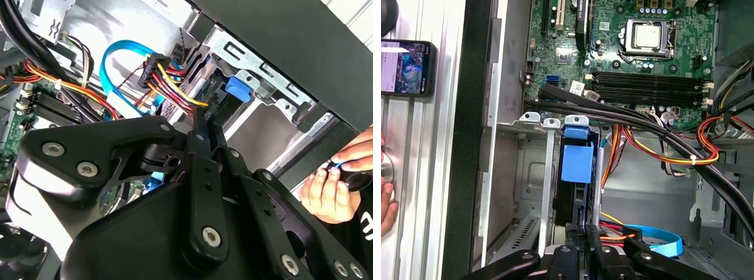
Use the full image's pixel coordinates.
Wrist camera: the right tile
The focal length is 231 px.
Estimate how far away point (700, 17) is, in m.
0.305
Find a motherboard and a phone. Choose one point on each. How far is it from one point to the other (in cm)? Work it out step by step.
Motherboard: at (643, 58), depth ≈ 30.5 cm
Phone: at (405, 66), depth ≈ 32.9 cm
Difference in the image plane ≈ 33.6 cm
Depth difference = 32.9 - 30.5 = 2.4 cm
Straight-line distance = √(difference in the image plane² + depth difference²) = √(33.6² + 2.4²) = 33.7 cm
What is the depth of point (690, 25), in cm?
30.5
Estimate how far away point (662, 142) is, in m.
0.252
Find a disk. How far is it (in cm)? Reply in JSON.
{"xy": [577, 166], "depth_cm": 16.6}
